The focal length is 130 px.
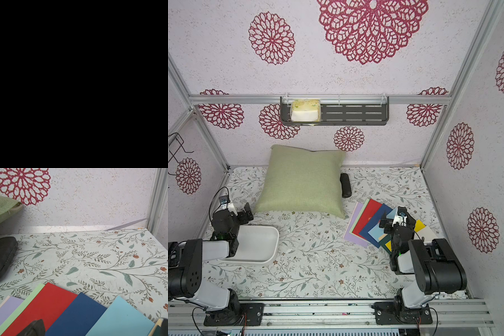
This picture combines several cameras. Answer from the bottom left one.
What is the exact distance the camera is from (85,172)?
42.5 cm

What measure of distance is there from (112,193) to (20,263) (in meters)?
0.361

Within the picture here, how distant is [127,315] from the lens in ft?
0.660

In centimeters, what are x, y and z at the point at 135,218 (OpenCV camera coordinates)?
(21.2, -13.1, 50.3)

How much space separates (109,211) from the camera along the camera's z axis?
0.488 m

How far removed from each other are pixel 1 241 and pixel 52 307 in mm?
229

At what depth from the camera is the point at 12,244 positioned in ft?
1.192

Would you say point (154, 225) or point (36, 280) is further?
point (154, 225)

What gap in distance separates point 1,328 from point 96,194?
0.426m

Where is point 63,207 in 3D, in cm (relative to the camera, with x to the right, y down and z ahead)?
(-7.2, -14.9, 48.0)

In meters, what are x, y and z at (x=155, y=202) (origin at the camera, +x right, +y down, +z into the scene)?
(0.274, -0.178, 0.456)

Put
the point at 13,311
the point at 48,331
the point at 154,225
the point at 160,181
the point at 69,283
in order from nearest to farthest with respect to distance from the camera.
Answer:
the point at 48,331
the point at 13,311
the point at 69,283
the point at 160,181
the point at 154,225

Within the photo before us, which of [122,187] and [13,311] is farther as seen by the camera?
[122,187]

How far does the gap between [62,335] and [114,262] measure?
0.195 meters

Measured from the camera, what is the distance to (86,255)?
0.355 m

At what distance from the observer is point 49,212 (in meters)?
0.489

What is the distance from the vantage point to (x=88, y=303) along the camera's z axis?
0.751ft

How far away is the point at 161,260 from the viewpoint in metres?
0.316

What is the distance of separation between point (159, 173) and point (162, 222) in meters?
0.157

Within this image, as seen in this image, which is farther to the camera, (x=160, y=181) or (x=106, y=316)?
(x=160, y=181)

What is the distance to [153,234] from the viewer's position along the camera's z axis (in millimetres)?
501

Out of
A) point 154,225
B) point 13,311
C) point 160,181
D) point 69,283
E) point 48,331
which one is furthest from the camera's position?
point 154,225

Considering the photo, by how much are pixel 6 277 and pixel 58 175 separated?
32.2cm
